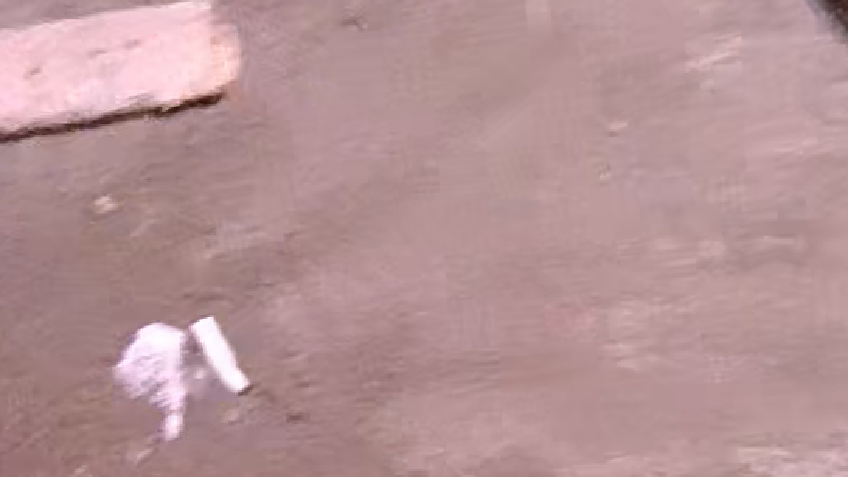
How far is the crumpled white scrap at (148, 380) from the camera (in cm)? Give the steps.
Opposite edges: (163, 323), (166, 441)
True size ≈ 6.3 cm
Size in pixels = sqrt((166 - 163)^2 + (441 - 323)^2) = 118 px
Focal length ≈ 910 px
Depth = focal length * true size / size in pixels = 910 * 6.3 / 118 = 48.6 cm
